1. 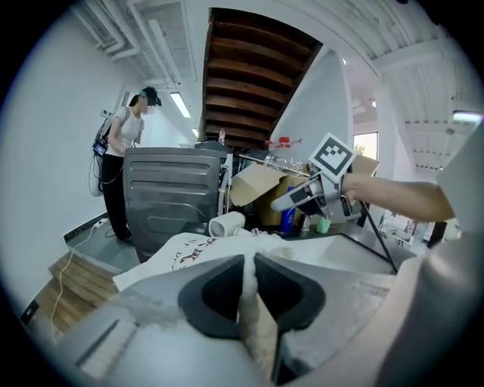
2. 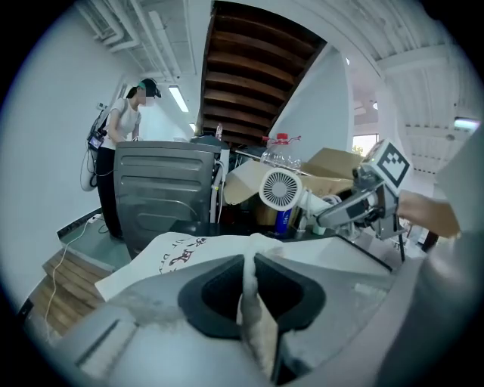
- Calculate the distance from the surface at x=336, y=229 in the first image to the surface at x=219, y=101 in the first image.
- 79.3 in.
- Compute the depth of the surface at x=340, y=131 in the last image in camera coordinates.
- 29.7 in.
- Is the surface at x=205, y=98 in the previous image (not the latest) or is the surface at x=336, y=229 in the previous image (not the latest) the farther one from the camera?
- The surface at x=205, y=98 in the previous image (not the latest).
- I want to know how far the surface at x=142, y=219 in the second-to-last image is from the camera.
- 18.4 in.
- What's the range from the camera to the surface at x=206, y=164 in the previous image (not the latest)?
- 19.2 in.
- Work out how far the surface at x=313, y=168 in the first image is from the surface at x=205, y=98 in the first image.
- 74.4 in.
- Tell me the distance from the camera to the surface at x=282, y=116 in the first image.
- 64.7 in.
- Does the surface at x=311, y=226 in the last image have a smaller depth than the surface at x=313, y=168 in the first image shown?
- No.
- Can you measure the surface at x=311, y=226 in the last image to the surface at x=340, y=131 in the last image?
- 36.7 in.
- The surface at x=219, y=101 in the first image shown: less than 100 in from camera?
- Yes.
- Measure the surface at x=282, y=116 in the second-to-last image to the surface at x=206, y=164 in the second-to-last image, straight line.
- 73.2 in.
